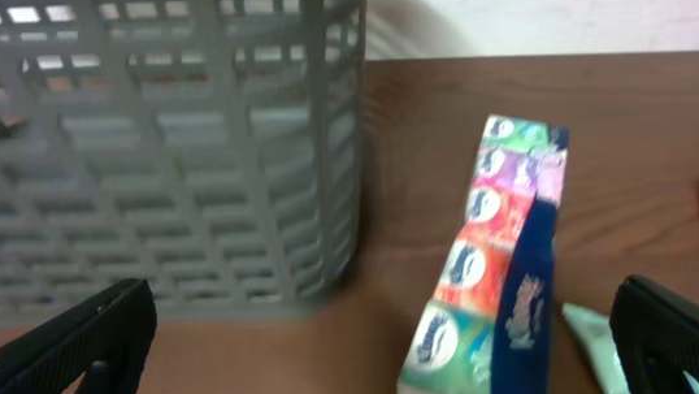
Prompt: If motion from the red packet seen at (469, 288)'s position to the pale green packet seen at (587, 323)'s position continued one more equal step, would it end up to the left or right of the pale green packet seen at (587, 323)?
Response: right

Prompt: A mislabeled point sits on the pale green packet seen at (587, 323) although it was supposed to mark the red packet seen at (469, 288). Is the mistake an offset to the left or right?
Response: right

